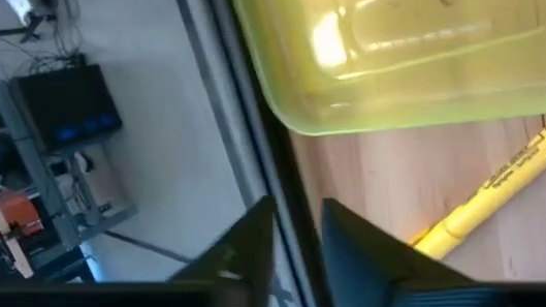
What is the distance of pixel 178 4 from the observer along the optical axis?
4.932 feet

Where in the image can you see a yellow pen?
(512, 187)

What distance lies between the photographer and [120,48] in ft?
6.51

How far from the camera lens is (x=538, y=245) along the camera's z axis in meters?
0.13

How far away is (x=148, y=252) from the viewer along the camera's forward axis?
2.74 m

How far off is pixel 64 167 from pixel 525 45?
271.0cm

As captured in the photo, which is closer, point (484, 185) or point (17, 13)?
point (484, 185)

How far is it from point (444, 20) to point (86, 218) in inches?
110.09

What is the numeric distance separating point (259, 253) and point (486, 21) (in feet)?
0.37

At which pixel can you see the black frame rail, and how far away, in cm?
(244, 141), 20.0 cm

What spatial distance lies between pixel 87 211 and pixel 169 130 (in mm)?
1063

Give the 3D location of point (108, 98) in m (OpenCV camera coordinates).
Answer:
(-1.109, -0.369, 2.226)

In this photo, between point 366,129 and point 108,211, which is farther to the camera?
point 108,211

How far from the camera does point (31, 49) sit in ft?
8.62

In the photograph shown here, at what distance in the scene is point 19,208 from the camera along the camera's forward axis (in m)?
2.09

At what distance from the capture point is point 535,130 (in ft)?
0.39

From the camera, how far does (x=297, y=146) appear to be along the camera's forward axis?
195 mm

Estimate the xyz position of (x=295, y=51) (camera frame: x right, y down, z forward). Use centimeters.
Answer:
(1.1, -5.2, 17.0)

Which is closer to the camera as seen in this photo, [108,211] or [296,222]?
[296,222]
